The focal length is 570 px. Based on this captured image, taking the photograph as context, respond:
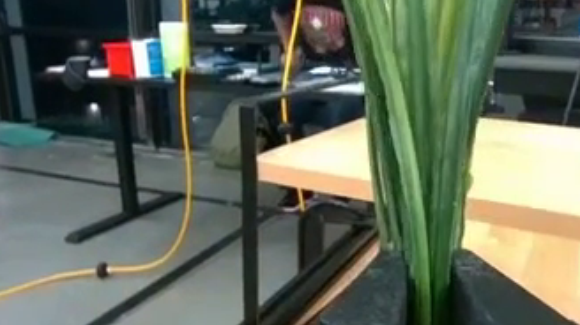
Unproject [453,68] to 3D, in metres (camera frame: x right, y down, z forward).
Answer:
(0.027, -0.016, 0.094)

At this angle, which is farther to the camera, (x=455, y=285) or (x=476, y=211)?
(x=476, y=211)

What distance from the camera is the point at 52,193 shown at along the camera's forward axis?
11.239ft

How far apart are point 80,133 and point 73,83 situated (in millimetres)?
2002

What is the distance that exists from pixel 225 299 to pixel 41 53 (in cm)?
282.1

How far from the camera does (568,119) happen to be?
0.93m

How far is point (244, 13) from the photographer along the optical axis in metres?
3.63

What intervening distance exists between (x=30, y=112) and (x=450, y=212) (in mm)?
4748

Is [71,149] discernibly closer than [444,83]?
No

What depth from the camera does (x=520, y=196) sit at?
0.869ft

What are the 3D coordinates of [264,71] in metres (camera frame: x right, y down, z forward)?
(-0.093, -0.360, 2.304)

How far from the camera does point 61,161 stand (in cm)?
398.8

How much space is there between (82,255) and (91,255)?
0.04 m

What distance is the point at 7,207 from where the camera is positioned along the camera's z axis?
10.562ft

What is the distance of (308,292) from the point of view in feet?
1.47

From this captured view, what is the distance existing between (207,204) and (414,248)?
10.273ft

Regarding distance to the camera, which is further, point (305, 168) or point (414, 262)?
point (305, 168)

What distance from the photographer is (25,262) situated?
2.56 m

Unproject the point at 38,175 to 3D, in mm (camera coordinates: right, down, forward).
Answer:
(-1536, 84, 3708)

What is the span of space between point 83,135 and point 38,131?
1.173 ft

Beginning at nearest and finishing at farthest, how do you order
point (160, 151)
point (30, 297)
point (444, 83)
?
1. point (444, 83)
2. point (30, 297)
3. point (160, 151)

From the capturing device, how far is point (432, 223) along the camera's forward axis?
0.10 m

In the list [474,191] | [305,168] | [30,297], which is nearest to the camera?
[474,191]
